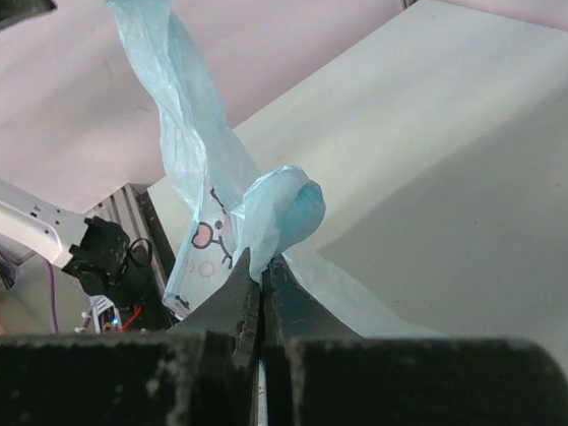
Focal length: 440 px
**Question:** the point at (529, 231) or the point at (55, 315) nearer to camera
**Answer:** Should be the point at (529, 231).

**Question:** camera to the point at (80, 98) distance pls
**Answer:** Depth: 30.7 inches.

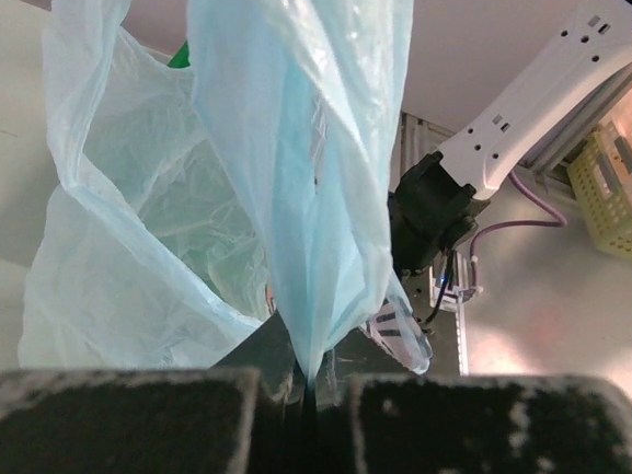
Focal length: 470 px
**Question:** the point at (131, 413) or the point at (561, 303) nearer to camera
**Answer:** Should be the point at (131, 413).

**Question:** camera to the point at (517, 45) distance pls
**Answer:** Depth: 26.6 inches.

